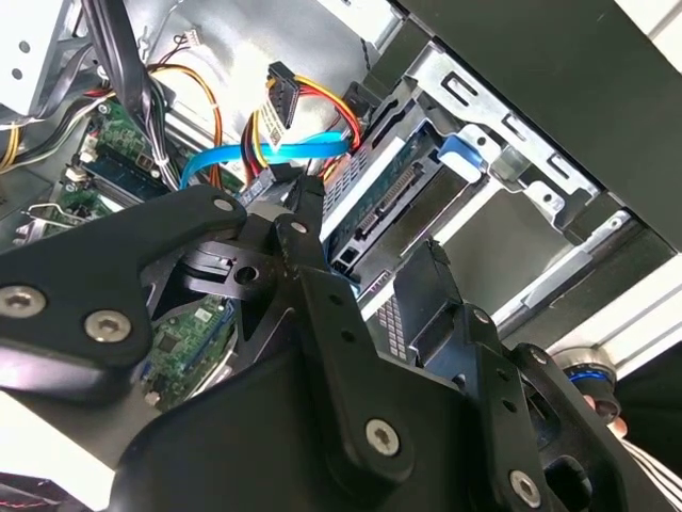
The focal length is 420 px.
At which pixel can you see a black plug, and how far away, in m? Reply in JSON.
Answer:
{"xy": [285, 85], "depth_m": 0.170}

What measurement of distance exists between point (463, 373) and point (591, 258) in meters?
0.098

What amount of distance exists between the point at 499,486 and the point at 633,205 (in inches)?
4.86

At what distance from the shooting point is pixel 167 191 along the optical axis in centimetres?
30.7

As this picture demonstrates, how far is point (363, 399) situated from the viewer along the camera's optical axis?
0.067m

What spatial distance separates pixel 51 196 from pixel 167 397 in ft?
0.710

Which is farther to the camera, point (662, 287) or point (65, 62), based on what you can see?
point (662, 287)

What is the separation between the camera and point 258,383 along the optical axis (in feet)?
0.225

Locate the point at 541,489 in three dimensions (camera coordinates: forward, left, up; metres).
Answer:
(0.068, -0.033, -0.038)

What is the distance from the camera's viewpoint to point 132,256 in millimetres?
76

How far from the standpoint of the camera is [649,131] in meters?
0.132

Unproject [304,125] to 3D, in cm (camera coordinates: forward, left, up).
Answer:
(30.6, 2.5, 9.3)

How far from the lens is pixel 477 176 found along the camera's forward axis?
5.96 inches

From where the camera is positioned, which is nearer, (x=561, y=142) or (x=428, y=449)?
(x=428, y=449)

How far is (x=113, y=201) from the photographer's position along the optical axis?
0.315 m

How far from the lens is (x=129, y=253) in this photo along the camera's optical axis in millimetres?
77

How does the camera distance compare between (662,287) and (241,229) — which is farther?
(662,287)

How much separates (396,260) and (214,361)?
0.204 metres
